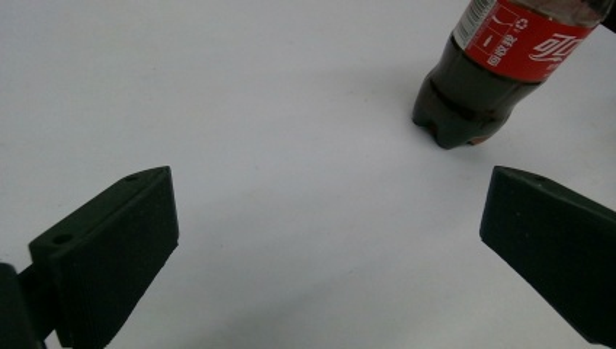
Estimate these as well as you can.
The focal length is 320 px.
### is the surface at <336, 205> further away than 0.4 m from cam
no

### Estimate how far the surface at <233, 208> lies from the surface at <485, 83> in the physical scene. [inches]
about 6.4 in

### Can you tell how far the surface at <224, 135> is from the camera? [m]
about 0.200 m

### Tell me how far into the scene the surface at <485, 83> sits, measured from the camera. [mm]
about 184 mm

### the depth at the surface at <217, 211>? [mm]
about 169 mm

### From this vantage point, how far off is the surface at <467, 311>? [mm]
about 163 mm

